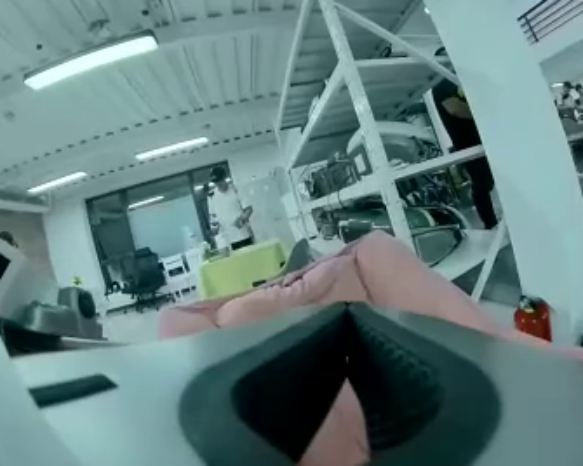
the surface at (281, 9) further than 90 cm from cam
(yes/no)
Yes.
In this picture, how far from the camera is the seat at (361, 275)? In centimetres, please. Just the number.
72
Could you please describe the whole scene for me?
This is a tilted, wide-angle view of an indoor workspace with a ribbed ceiling and long strip lights. Pink fabric lies just beyond the dark gripper in the foreground, with metal shelving full of equipment on the right. Several people are visible in the background, along with chairs and furniture.
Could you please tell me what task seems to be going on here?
The gripper seems to be handling or approaching a piece of pink fabric, though the exact task isn't clear.
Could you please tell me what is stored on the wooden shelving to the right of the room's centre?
The shelving actually looks like a white metal frame rather than wood, and it holds assorted equipment that is hard to identify.
